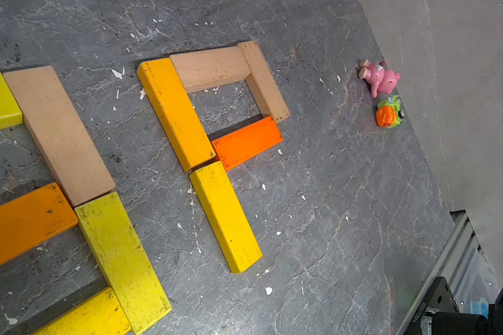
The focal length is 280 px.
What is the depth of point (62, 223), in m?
0.17
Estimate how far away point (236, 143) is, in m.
0.27
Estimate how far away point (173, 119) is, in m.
0.23
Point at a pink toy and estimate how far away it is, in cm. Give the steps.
Location: (381, 78)
Endpoints: (361, 65), (392, 91)
Apparent size = √((392 - 361)² + (91 - 65)²) = 40 px
Physical size ≈ 6.5 cm
Depth = focal length × physical size / apparent size = 280 × 6.5 / 40 = 45.5 cm
